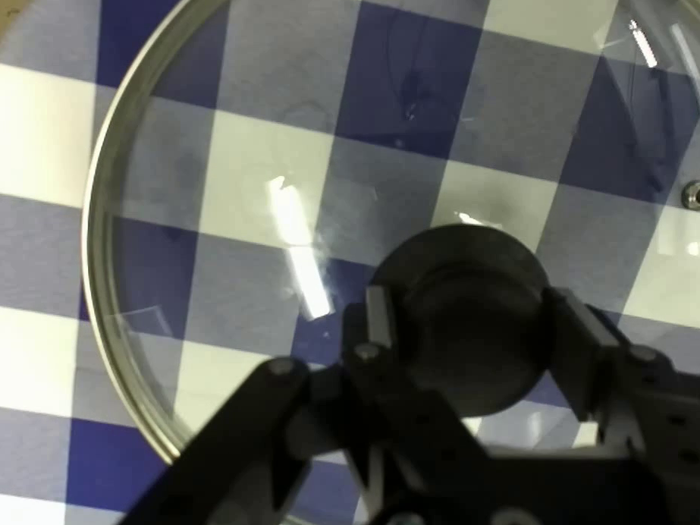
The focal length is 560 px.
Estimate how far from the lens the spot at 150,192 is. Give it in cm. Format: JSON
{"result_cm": 20.6}
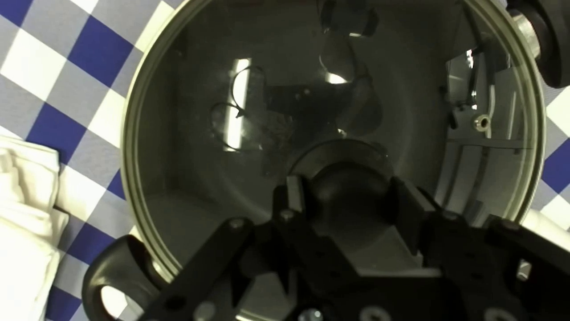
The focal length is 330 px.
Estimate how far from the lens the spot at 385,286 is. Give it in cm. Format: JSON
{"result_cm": 9.1}
